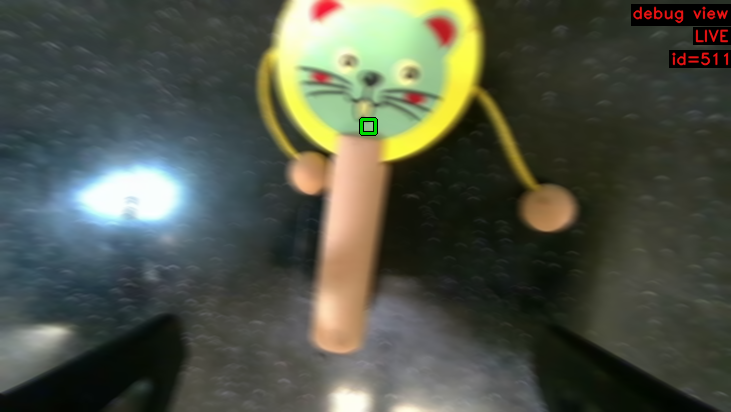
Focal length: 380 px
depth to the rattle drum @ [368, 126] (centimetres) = 8.4
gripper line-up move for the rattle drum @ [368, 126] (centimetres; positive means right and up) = (0.1, 5.0)
